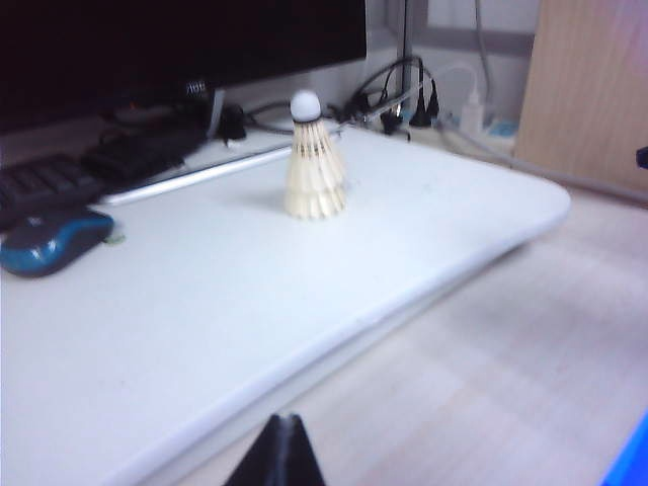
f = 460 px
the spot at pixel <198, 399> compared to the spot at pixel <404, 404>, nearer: The spot at pixel <198, 399>
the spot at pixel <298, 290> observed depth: 13.5 inches
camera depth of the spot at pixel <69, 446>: 9.2 inches
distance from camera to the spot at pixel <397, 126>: 29.6 inches
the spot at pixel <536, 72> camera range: 23.3 inches
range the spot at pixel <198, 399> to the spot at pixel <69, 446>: 2.6 inches
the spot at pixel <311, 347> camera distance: 11.5 inches
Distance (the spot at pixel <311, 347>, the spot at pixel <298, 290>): 2.4 inches
